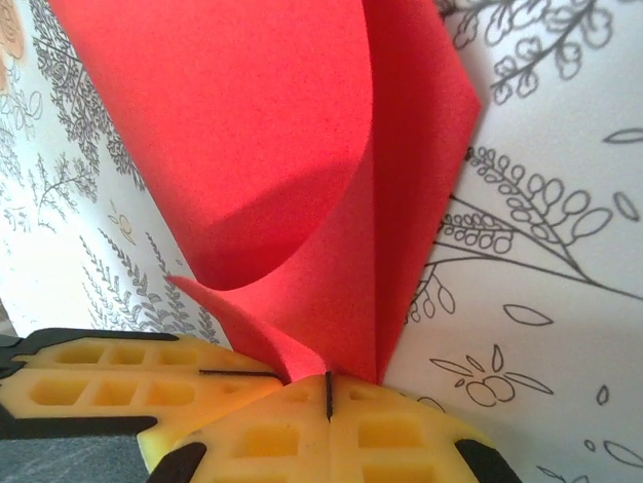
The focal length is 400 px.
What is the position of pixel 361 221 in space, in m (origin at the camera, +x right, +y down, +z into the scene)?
(0.007, -0.003, 0.068)

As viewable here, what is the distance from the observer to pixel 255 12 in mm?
69

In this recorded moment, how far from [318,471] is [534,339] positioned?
0.037m

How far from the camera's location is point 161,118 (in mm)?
96

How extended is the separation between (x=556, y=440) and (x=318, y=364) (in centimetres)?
4.8

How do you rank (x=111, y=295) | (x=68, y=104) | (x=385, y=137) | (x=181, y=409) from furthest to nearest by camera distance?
(x=111, y=295) → (x=68, y=104) → (x=181, y=409) → (x=385, y=137)

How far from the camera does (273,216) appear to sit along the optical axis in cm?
8.6

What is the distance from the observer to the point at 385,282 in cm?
7.2

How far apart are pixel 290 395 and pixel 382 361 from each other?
0.020 metres

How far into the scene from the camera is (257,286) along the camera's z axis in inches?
3.63

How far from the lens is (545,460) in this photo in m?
0.065

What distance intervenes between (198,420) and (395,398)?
0.042 metres

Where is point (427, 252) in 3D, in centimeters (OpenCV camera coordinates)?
(1.7, 0.2, 6.5)

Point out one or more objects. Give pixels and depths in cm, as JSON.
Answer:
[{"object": "paper", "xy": [250, 150], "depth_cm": 8.3}]

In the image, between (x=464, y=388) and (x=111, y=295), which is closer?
(x=464, y=388)

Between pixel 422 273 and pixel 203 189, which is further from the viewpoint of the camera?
pixel 203 189

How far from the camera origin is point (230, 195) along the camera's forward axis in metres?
0.092

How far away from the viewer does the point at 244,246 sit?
97 millimetres
